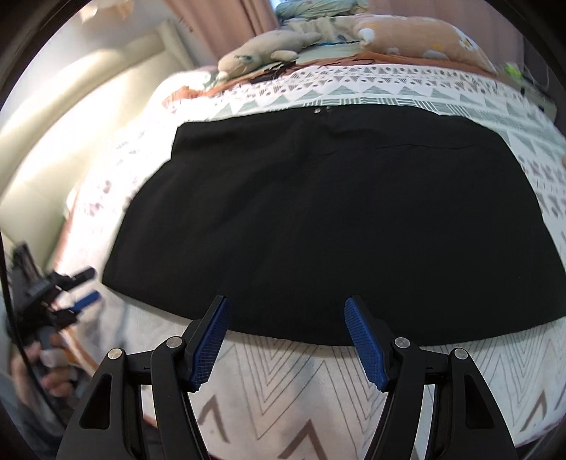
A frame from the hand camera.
- Let me know the depth of the spot at pixel 429,226. (Unit: millimetres) A rough figure will do. Spell it out.
- One hundred fifty-nine millimetres
- Which is nearer to the camera, would you say: the spot at pixel 450,324 or the spot at pixel 397,216?
- The spot at pixel 450,324
- How much farther from the viewer is the spot at pixel 133,226 than the spot at pixel 220,405 (millimetres)? A rough figure will do. Spell it out.
- One hundred forty millimetres
- From the camera's point of view, is the spot at pixel 339,362 more than 200 millimetres away? Answer yes or no.
- No
- Please tell me the depth of the spot at pixel 196,143 as seen from the camera. (Unit: millimetres) A rough figure will do. Spell it out.
- Three hundred fifty-eight millimetres
